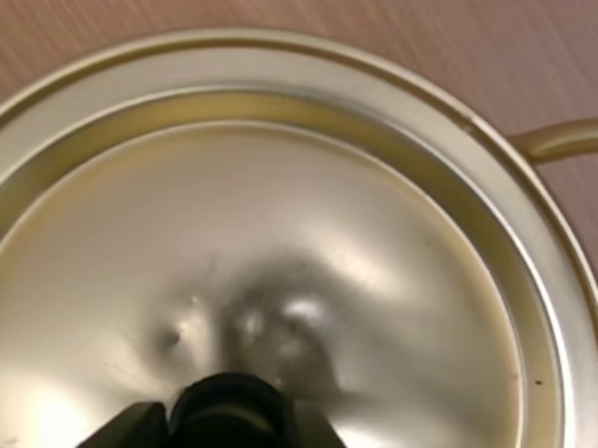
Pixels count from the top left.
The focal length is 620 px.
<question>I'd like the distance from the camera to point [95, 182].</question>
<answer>About 5.9 inches.</answer>
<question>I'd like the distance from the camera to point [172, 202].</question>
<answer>About 6.0 inches.</answer>
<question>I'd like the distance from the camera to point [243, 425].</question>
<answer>About 4.4 inches.</answer>
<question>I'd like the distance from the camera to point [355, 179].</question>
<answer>About 5.9 inches.</answer>
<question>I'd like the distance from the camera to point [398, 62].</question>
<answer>About 8.0 inches.</answer>
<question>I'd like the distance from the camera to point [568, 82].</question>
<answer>About 8.1 inches.</answer>
